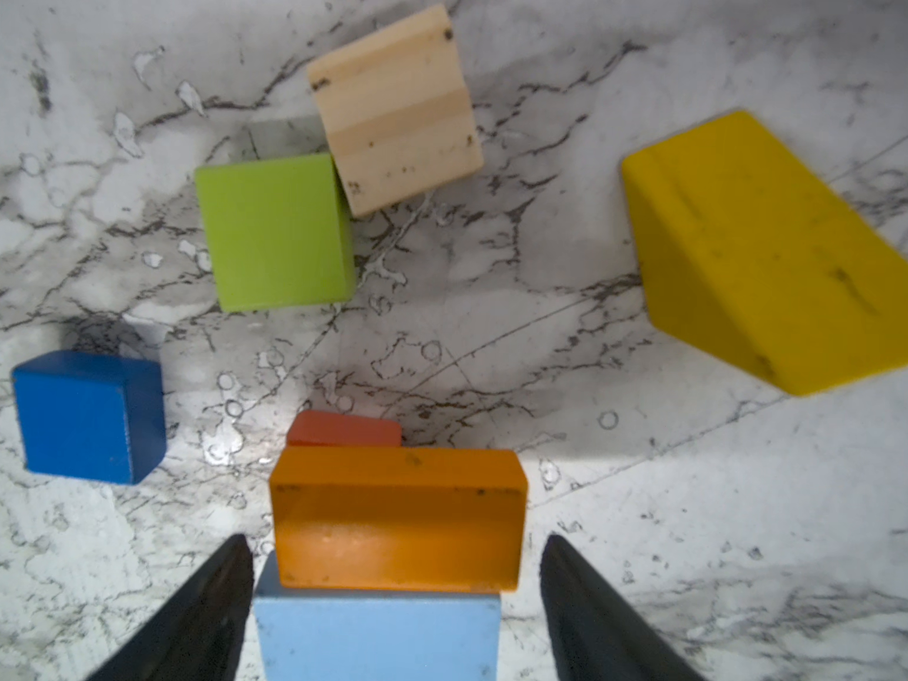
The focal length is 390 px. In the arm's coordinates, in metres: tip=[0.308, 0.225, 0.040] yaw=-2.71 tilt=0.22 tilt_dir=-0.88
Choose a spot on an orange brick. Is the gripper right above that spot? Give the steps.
Orange brick: at (397, 521)
Going straight down, the gripper lands at: (394, 560)
Offset right in the image: about 0.001 m
Offset up in the image: about 0.013 m
Image right, in the arm's axes = (cos(yaw), sin(yaw)) = (cos(-2.71), sin(-2.71)) = (-0.908, -0.418)
Image up, in the arm's axes = (-sin(yaw), cos(yaw)) = (0.418, -0.908)
Move = offset right * image right + offset up * image up = 0.001 * (-0.908, -0.418) + 0.013 * (0.418, -0.908) = (0.005, -0.012) m
Target = tip + move = (0.308, 0.225) + (0.005, -0.012) = (0.313, 0.213) m
Length of the move = sqrt(0.005^2 + (-0.012)^2) = 0.013 m
Lined up (within 0.02 m)? 0.013 < 0.02, so yes
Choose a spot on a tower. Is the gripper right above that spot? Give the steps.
Tower: at (376, 631)
Going straight down, the gripper lands at: (394, 560)
Offset right in the image: about -0.004 m
Offset up in the image: about -0.018 m
Image right, in the arm's axes = (cos(yaw), sin(yaw)) = (cos(-2.71), sin(-2.71)) = (-0.908, -0.418)
Image up, in the arm's axes = (-sin(yaw), cos(yaw)) = (0.418, -0.908)
Move = offset right * image right + offset up * image up = -0.004 * (-0.908, -0.418) + (-0.018) * (0.418, -0.908) = (-0.004, 0.018) m
Target = tip + move = (0.308, 0.225) + (-0.004, 0.018) = (0.304, 0.243) m
Length of the move = sqrt((-0.004)^2 + 0.018^2) = 0.018 m
Lined up (within 0.02 m)? 0.018 < 0.02, so yes
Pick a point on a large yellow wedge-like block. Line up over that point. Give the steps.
Large yellow wedge-like block: at (779, 251)
Going straight down, the gripper lands at: (394, 560)
Offset right in the image: about 0.073 m
Offset up in the image: about 0.069 m
Image right, in the arm's axes = (cos(yaw), sin(yaw)) = (cos(-2.71), sin(-2.71)) = (-0.908, -0.418)
Image up, in the arm's axes = (-sin(yaw), cos(yaw)) = (0.418, -0.908)
Move = offset right * image right + offset up * image up = 0.073 * (-0.908, -0.418) + 0.069 * (0.418, -0.908) = (-0.037, -0.093) m
Target = tip + move = (0.308, 0.225) + (-0.037, -0.093) = (0.271, 0.132) m
Length of the move = sqrt((-0.037)^2 + (-0.093)^2) = 0.100 m
Lined up already (within 0.02 m)? 0.100 >= 0.02, so no
